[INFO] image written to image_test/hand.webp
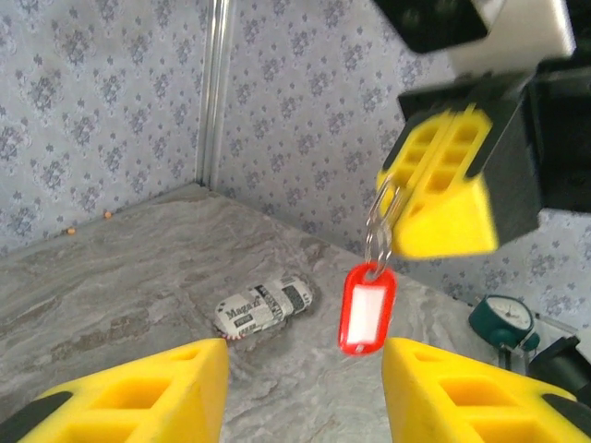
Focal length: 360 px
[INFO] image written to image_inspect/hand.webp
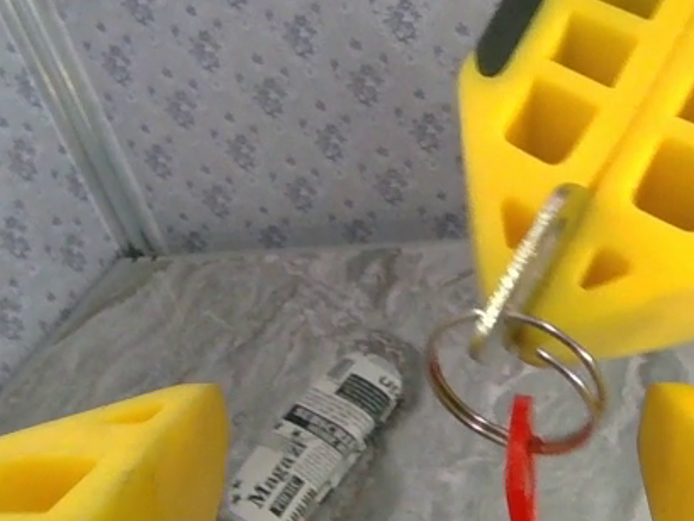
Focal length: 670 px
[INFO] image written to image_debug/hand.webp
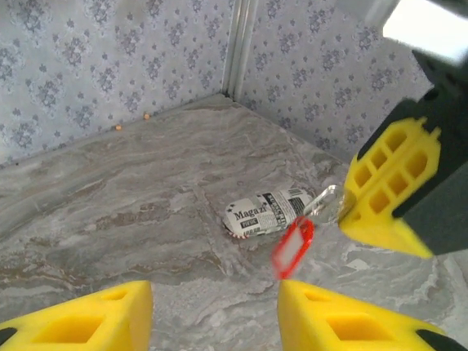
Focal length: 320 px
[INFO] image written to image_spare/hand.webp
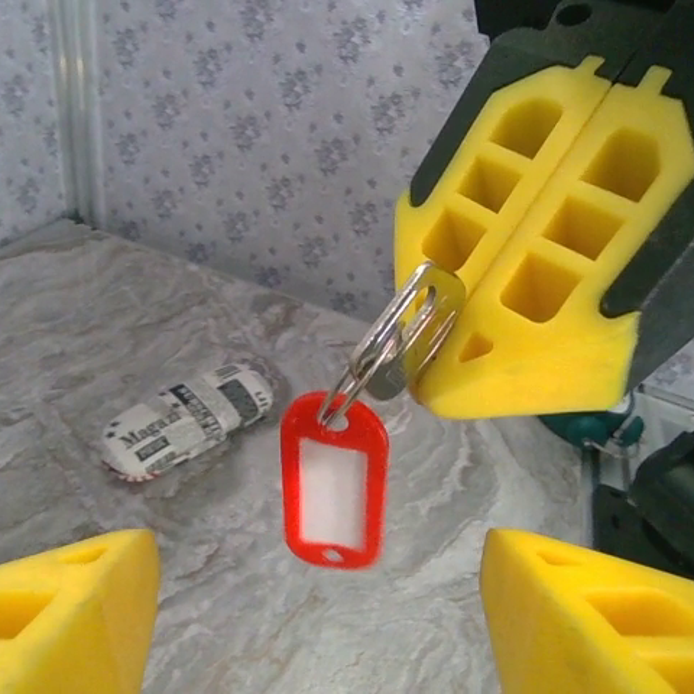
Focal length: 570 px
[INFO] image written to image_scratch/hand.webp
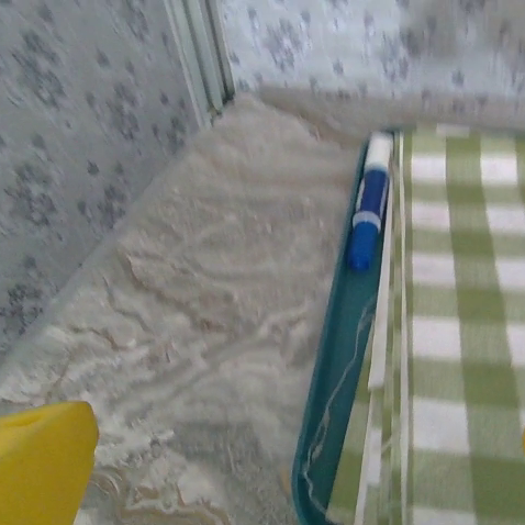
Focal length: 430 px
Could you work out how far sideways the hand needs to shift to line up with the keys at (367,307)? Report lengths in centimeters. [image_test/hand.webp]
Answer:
right: 2.6
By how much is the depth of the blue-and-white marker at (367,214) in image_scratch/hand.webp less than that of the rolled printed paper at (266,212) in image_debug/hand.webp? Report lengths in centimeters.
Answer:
20.4
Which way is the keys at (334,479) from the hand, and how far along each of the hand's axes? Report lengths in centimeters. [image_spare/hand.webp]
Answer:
right: 0.3, then up: 0.2, then forward: 1.9
